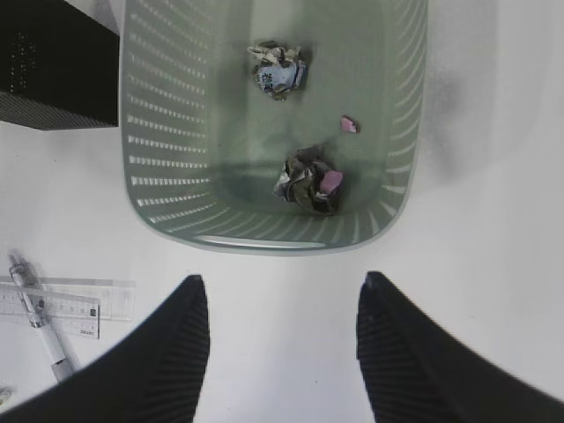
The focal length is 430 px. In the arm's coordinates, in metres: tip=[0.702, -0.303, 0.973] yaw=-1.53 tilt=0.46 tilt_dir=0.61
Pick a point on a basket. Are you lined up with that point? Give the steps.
Basket: pixel (274, 122)
Spot straight below the gripper: (326, 235)
Offset right in the picture: about -0.048 m
Offset up in the picture: about 0.068 m
Picture right, in the arm's axes = (cos(yaw), sin(yaw)) = (cos(-1.53), sin(-1.53)) = (0.041, -0.999)
Picture up, in the arm's axes = (-sin(yaw), cos(yaw)) = (0.999, 0.041)
Move = offset right * picture right + offset up * picture up = -0.048 * (0.041, -0.999) + 0.068 * (0.999, 0.041) = (0.066, 0.051) m
Target = tip + move = (0.702, -0.303) + (0.066, 0.051) = (0.768, -0.252) m
Length of the move = sqrt(0.066^2 + 0.051^2) = 0.083 m
Lined up (within 0.02 m)? 0.083 >= 0.02, so no
